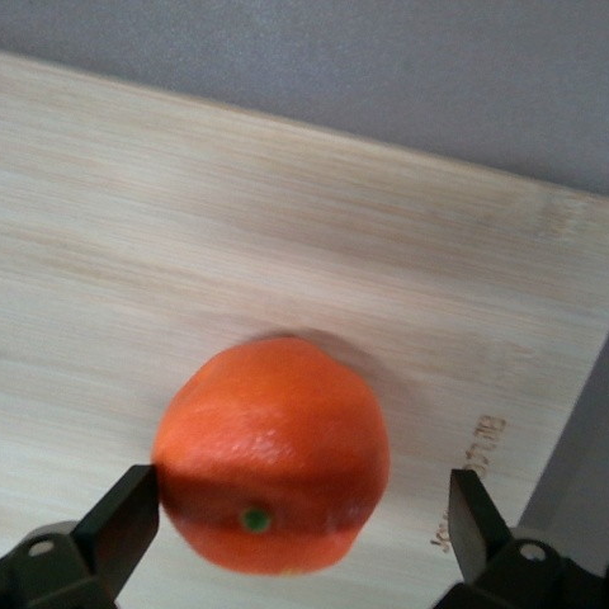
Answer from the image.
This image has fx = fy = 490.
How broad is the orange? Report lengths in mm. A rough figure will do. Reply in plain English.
My estimate is 70 mm.
